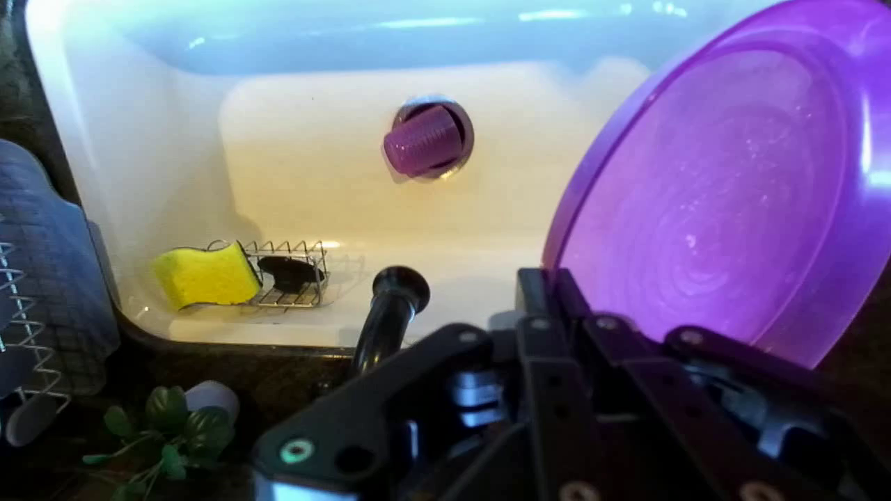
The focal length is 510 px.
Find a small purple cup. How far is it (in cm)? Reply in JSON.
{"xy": [422, 141], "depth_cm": 66.9}
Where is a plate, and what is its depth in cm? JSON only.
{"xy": [718, 188], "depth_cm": 19.7}
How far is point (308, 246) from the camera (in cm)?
76.7
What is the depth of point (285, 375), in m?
0.598
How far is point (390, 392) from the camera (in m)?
0.100
